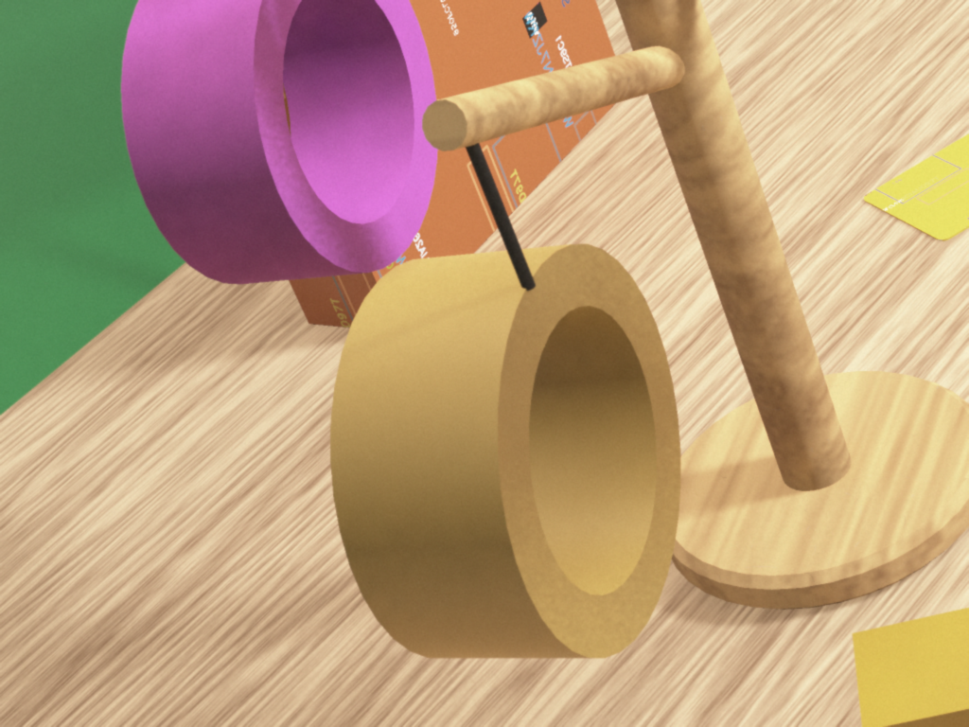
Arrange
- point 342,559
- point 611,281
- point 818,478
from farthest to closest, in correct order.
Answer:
point 342,559 > point 818,478 > point 611,281

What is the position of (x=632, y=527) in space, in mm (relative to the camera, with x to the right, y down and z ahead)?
(41, 45, 634)

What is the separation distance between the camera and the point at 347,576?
80.4 cm

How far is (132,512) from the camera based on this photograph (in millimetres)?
889

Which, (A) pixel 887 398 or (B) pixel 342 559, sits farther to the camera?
(B) pixel 342 559

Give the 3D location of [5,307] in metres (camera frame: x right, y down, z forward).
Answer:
(-0.626, -0.074, 3.011)

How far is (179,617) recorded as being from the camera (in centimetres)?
82.0

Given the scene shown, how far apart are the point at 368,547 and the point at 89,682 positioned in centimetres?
25.9

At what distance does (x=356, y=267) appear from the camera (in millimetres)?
711

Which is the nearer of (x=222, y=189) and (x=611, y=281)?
(x=611, y=281)

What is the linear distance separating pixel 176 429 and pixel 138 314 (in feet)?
0.361

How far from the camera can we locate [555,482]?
652 millimetres

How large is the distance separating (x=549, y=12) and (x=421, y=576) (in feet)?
1.510

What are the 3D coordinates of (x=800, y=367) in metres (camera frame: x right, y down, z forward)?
(0.097, 0.001, 0.707)

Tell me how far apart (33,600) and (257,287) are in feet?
0.660

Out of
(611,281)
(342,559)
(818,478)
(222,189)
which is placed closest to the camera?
(611,281)

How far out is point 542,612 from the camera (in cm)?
57.3

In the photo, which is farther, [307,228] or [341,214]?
[341,214]

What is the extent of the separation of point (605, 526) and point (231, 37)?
0.181 m

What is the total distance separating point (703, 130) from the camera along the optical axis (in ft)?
2.170

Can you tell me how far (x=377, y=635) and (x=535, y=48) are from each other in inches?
12.37

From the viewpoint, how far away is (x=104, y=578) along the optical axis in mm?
857

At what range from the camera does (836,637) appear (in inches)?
27.23
